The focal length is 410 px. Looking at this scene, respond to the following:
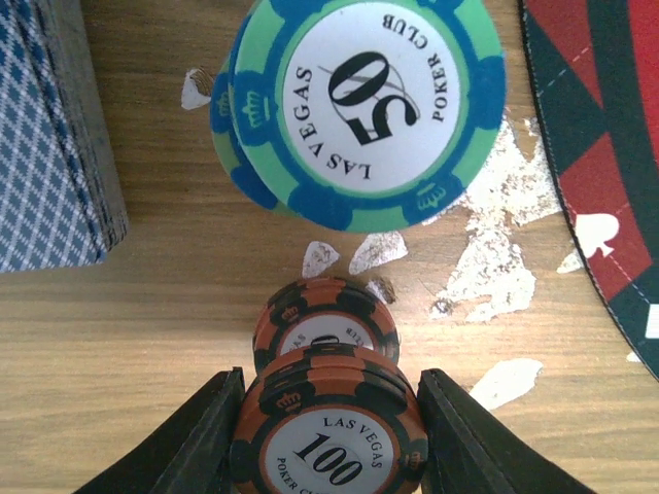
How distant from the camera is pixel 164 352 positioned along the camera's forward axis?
0.117 metres

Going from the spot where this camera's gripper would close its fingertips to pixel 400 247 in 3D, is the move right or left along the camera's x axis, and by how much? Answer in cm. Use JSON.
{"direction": "right", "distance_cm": 1.9}

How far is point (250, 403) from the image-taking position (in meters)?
0.076

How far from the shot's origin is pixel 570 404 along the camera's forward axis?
0.443 ft

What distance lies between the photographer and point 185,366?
0.119 meters

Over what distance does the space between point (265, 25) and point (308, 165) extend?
2.0 cm

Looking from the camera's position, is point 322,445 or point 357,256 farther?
point 357,256

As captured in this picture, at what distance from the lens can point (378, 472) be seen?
81 mm

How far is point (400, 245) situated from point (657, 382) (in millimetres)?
104

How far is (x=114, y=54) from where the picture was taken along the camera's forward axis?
93 millimetres

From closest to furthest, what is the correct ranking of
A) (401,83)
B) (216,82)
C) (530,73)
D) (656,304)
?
(401,83)
(216,82)
(530,73)
(656,304)

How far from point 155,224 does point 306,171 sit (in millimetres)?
61

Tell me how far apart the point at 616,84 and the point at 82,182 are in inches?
4.97

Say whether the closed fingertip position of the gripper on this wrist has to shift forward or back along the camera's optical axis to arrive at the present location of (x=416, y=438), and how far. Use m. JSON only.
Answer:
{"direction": "back", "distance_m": 0.017}

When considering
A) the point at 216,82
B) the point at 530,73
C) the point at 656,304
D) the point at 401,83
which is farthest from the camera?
the point at 656,304

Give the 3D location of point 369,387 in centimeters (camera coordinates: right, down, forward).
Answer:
(0.8, 2.5, 7.4)

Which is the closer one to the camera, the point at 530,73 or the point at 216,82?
the point at 216,82

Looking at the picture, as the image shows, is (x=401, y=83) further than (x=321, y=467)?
No

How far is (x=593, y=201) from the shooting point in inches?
4.34

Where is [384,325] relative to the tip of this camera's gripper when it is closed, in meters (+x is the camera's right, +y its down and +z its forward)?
(0.014, -0.014, 0.013)

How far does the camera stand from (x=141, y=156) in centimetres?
10.0

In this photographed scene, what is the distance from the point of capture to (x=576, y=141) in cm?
10.5

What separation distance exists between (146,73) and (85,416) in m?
0.100

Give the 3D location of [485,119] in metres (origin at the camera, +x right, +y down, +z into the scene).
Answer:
(0.024, -0.020, 0.060)

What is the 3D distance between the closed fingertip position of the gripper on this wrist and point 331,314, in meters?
0.020

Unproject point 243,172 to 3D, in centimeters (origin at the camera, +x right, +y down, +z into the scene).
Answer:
(-1.7, -1.6, 8.2)

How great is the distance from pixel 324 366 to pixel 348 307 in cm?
3.0
